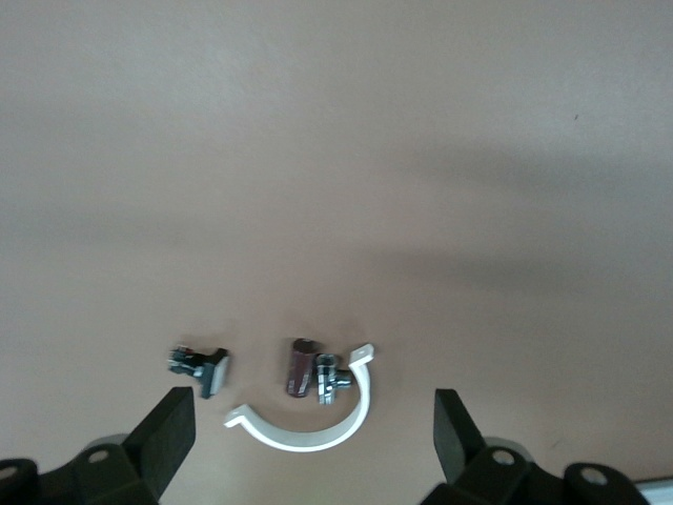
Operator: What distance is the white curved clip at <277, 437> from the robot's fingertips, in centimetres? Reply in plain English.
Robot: My estimate: 37.1 centimeters.
